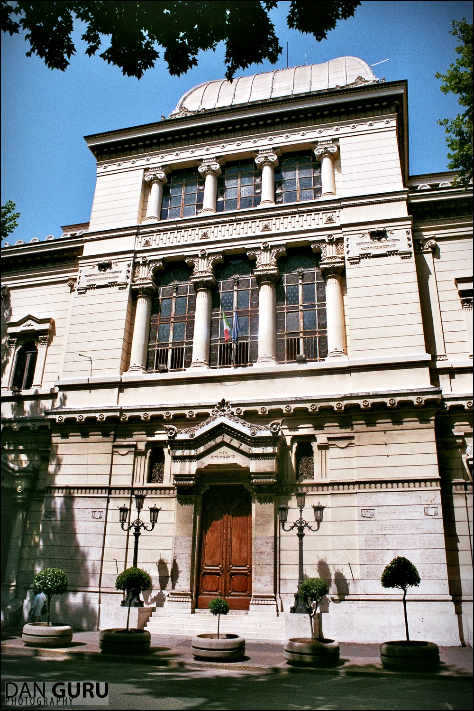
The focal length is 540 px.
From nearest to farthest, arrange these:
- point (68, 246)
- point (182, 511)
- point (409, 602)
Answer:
1. point (409, 602)
2. point (182, 511)
3. point (68, 246)

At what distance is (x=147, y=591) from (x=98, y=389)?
308 inches

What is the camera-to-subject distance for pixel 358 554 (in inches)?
668

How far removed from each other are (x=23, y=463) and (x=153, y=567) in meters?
7.73

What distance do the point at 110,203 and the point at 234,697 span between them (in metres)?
21.7

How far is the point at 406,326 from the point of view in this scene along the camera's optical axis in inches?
750

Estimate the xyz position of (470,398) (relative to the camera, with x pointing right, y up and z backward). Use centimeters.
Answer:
(790, -147, -1817)

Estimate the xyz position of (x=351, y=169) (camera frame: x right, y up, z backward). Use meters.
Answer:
(4.78, 7.73, -22.31)

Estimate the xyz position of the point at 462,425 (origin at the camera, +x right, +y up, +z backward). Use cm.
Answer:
(761, -234, -1812)

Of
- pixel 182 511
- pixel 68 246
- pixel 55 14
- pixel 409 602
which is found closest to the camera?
pixel 55 14

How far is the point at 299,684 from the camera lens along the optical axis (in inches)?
411

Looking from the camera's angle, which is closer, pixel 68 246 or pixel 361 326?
pixel 361 326

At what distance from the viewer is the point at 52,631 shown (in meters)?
14.5

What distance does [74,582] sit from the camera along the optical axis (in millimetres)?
19203

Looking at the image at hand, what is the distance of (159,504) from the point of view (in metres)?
19.6

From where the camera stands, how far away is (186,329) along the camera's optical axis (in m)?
22.3

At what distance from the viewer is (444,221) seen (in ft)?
69.6

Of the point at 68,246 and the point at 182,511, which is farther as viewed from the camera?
the point at 68,246

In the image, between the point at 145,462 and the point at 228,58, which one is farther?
the point at 145,462

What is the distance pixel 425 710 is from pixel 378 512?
12.3 metres

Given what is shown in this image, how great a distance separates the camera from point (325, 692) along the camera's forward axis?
9.62 metres

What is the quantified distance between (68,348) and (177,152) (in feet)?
34.4

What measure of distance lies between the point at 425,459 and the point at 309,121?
15.4 meters
